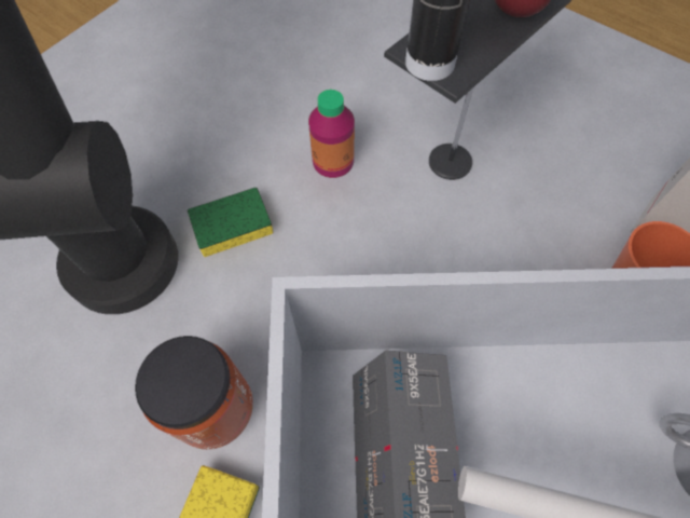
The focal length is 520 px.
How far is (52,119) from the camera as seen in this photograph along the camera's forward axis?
0.409 m

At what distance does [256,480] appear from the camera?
51.0 cm

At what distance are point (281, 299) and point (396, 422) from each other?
0.141 meters

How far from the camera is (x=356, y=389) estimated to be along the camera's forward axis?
51.8cm

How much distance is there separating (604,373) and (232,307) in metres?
0.412

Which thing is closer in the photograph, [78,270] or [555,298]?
[555,298]

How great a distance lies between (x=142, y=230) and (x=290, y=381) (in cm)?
28.0

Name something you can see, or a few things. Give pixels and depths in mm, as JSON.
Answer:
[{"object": "bottle", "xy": [332, 135], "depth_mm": 604}, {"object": "jar", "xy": [194, 393], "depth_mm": 431}, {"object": "sponge", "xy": [230, 221], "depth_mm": 615}]

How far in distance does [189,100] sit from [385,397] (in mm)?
517

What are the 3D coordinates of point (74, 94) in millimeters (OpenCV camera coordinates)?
(-386, -235, 745)

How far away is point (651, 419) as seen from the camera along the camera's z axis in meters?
0.531

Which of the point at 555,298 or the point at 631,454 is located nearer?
the point at 555,298

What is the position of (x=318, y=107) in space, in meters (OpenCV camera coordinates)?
(-0.030, -0.172, 0.591)

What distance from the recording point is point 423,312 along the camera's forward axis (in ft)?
1.549

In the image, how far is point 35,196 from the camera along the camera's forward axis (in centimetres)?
42.5

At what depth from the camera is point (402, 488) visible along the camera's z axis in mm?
412

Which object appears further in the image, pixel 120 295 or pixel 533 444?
pixel 120 295

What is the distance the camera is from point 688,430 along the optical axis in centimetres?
52.6
